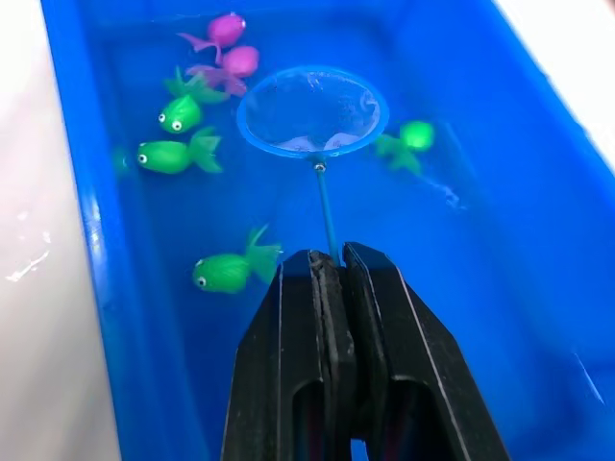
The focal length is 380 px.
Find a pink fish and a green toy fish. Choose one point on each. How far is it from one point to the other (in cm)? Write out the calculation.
Pink fish: at (225, 29), depth ≈ 21.2 cm
Green toy fish: at (169, 157), depth ≈ 18.2 cm
Offset in the image plane ≈ 8.1 cm
Depth offset = 21.2 - 18.2 = 3.0 cm
Total distance = √(offset in the image plane² + depth offset²) = √(8.1² + 3.0²) = 8.6 cm
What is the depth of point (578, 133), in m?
0.172
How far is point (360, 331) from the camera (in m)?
0.066
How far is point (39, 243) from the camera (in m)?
0.179
